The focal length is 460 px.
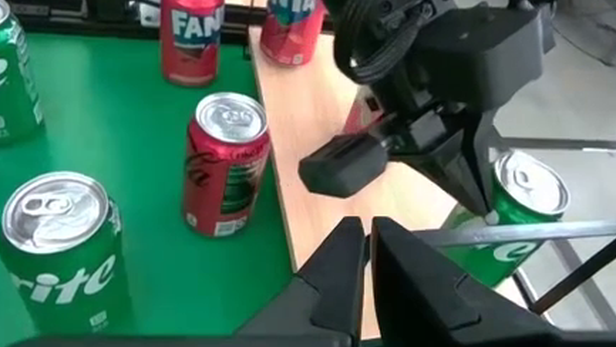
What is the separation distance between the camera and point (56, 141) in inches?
17.73

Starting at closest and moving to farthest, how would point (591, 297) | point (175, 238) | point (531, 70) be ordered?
point (531, 70) < point (175, 238) < point (591, 297)

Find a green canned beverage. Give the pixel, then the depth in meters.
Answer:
(527, 199), 0.299 meters

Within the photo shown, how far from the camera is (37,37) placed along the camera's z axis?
54.2cm

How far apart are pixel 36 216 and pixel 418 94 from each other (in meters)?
0.22

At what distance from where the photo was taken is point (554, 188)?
0.31 metres

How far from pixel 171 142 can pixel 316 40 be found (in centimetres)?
19.9

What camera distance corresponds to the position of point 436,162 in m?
0.28

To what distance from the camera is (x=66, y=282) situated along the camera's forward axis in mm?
270

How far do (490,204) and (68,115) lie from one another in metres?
0.41

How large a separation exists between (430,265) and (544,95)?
264.3 centimetres

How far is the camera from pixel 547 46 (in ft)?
0.76

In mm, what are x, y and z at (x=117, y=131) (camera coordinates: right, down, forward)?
(-191, -43, 475)

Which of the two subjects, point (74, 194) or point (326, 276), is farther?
point (74, 194)

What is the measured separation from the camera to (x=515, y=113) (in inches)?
86.76

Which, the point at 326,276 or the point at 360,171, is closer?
the point at 326,276

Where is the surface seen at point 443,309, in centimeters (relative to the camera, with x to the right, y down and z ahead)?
(1.9, 1.9, 6.4)

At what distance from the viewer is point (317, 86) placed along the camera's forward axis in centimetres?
52.6
